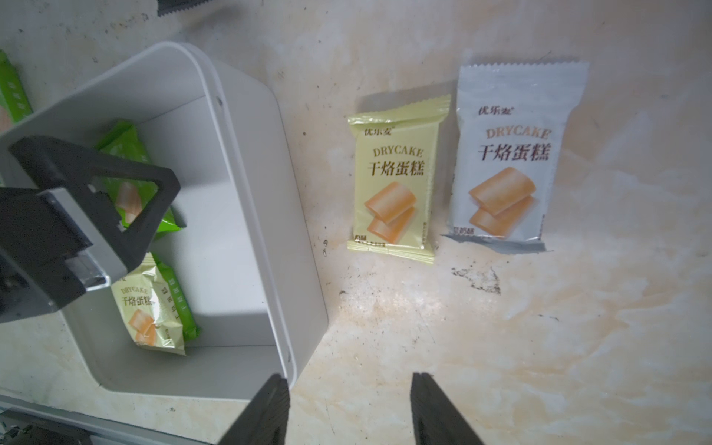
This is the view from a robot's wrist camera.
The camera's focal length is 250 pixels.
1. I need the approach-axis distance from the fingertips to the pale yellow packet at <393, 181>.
The pale yellow packet at <393, 181>: 3.0 in.
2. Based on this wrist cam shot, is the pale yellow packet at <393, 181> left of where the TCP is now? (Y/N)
N
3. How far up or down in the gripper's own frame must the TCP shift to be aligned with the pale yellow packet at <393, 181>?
Go 1.9 in up.
